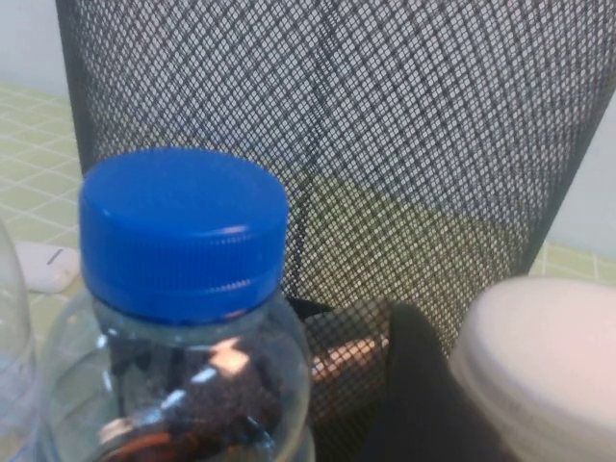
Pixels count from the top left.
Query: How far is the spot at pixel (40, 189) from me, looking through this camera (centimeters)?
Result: Roughly 66.5 centimeters
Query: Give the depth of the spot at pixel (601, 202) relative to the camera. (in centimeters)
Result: Roughly 59.3 centimeters
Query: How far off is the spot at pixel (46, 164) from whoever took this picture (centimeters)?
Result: Roughly 71.9 centimeters
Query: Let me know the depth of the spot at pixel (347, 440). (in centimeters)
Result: Roughly 19.4 centimeters
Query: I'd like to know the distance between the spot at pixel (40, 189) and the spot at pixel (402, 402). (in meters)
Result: Roughly 0.668 meters
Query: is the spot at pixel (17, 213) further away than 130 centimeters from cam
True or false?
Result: False
